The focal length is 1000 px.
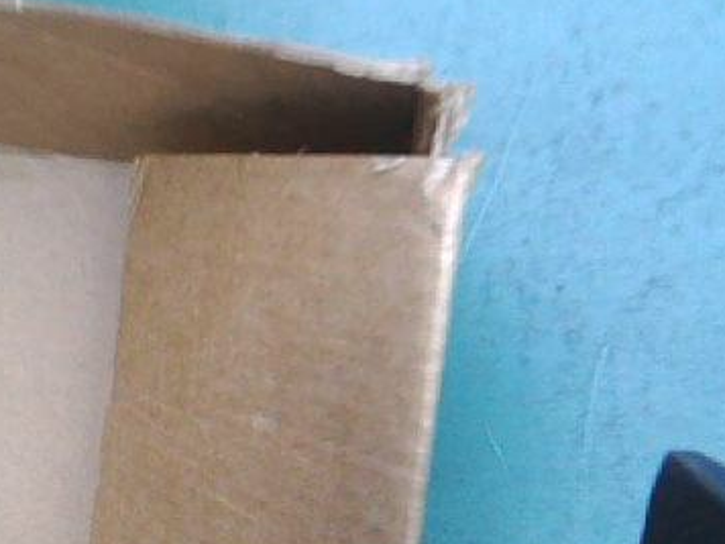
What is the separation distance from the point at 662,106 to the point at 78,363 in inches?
6.51

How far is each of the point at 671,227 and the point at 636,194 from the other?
12 millimetres

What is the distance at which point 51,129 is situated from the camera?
24.0 cm

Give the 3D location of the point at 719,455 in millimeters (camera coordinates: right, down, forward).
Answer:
(88, 45, 265)

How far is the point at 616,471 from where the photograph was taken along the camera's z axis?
0.872 ft

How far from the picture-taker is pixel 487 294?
0.868 feet

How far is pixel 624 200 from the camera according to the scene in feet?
0.862

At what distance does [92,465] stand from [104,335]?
0.036 meters

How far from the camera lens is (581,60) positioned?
0.261 m

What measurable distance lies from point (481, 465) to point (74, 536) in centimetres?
11.1

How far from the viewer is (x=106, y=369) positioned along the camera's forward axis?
0.269m

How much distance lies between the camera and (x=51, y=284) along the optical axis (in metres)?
0.268

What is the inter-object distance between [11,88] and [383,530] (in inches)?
4.74

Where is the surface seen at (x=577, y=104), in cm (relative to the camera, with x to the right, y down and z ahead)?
(5.4, -4.2, 26.2)

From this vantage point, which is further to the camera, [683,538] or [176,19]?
[176,19]

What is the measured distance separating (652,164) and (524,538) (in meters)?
0.100

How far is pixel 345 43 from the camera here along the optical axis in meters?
0.262

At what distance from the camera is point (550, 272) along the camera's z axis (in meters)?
0.264

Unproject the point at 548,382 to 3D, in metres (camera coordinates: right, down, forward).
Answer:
(0.047, 0.028, 0.265)
